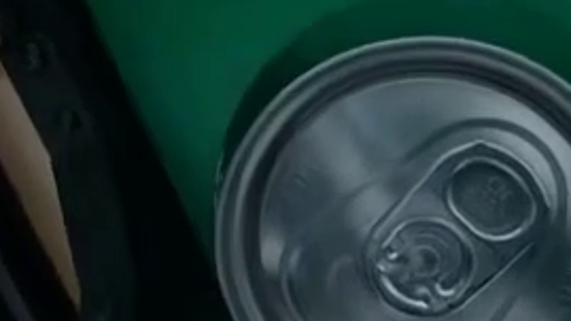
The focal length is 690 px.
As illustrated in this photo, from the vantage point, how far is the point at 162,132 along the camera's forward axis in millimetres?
223

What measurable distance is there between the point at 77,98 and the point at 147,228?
0.041 m

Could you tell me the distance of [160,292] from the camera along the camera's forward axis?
19.9 centimetres

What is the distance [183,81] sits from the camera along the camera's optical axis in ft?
0.713

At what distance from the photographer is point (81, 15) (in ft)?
0.712

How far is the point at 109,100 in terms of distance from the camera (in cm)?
21.3

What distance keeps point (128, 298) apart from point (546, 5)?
0.139 meters

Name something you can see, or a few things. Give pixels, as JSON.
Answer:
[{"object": "can", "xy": [431, 234]}]

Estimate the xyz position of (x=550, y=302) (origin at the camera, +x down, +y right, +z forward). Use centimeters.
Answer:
(1.8, 3.5, 8.5)

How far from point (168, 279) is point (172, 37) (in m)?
0.072

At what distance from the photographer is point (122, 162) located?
8.19 inches

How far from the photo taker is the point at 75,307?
241 mm

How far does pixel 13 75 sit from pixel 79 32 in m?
0.022

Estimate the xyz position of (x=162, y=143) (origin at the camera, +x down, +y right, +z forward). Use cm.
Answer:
(-0.5, -3.8, 22.3)

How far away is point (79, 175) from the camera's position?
0.665ft
